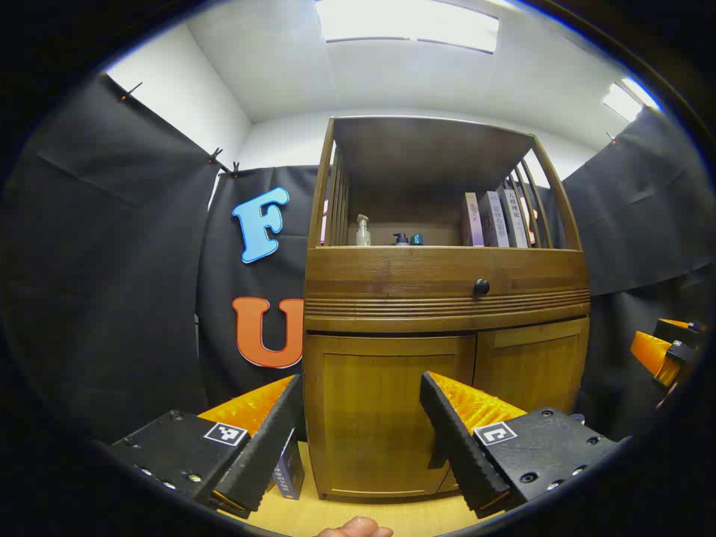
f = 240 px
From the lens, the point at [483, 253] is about 13.7 in away.
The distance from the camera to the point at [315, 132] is 59.3 in.
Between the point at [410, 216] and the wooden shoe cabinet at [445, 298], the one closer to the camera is the wooden shoe cabinet at [445, 298].
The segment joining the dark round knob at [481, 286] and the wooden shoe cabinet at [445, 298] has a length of 2.4 in.
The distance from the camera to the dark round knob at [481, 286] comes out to 12.9 in.
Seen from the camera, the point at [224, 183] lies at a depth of 36.7 in.
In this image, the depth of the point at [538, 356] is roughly 11.6 in.
